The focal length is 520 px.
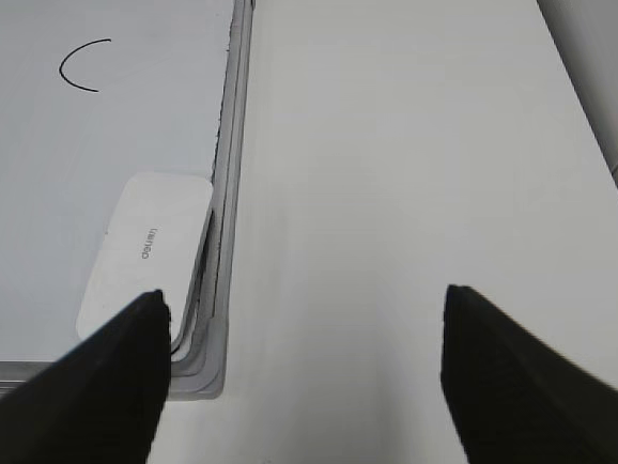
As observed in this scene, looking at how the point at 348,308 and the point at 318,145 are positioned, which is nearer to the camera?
the point at 348,308

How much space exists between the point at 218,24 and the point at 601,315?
0.411 metres

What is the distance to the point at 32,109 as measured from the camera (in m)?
0.421

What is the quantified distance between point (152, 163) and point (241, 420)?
20.0cm

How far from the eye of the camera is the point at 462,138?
1.450 feet

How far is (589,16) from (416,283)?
0.358m

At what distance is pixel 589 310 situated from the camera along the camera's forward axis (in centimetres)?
35.5

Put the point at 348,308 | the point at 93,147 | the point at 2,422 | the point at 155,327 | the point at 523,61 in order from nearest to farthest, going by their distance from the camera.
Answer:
1. the point at 2,422
2. the point at 155,327
3. the point at 348,308
4. the point at 93,147
5. the point at 523,61

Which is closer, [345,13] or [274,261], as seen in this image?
[274,261]

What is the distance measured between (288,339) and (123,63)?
295 mm

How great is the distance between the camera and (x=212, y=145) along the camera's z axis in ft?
1.344

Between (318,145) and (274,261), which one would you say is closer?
(274,261)

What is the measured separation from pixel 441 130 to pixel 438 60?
9.8cm

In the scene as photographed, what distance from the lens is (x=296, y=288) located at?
35.0 cm

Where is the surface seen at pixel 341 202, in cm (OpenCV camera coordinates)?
(2.5, -2.2, 39.3)

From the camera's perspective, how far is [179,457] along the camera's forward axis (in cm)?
28.8

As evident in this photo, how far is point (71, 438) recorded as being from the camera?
0.242 ft

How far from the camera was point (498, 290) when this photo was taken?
0.359 m

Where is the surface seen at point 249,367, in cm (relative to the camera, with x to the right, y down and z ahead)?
(-3.5, 8.1, 31.7)

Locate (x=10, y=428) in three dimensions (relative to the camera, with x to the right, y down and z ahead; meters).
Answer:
(-0.039, 0.026, 0.070)

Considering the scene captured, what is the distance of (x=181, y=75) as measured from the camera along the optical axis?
45.7cm

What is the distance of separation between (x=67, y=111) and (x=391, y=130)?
0.265 meters

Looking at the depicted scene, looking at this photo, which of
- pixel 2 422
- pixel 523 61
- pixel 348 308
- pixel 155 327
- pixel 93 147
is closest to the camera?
pixel 2 422
